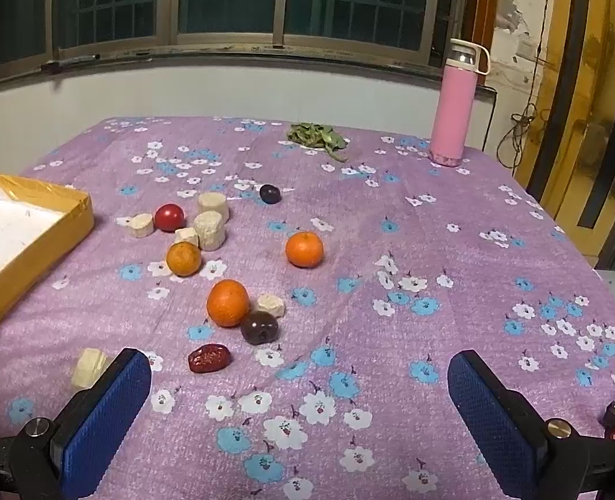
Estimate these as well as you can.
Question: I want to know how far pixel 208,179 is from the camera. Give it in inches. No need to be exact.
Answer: I'd say 19 inches.

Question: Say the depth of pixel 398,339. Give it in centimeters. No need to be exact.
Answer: 27 centimeters.

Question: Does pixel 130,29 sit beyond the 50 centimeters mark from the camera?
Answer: Yes

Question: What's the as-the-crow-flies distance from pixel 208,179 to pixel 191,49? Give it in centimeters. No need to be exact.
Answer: roughly 104 centimeters

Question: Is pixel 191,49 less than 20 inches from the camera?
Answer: No

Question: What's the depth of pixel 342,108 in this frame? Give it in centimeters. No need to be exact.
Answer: Around 131 centimeters.

